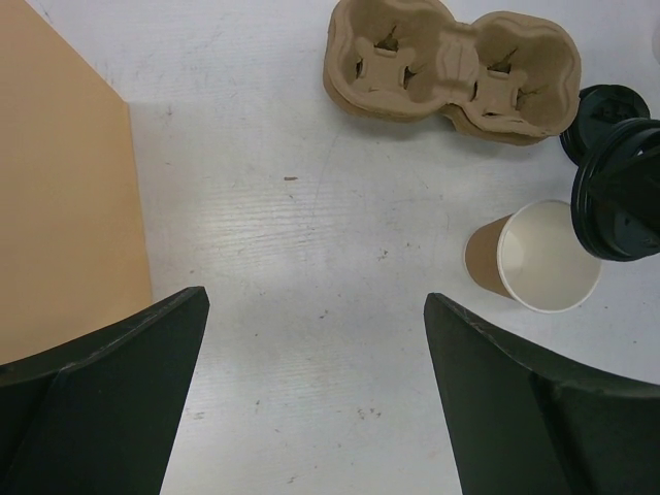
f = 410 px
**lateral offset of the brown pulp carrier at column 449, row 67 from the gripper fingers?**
Should be 100 millimetres to the right.

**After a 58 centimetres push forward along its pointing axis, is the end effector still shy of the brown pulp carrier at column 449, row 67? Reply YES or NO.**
NO

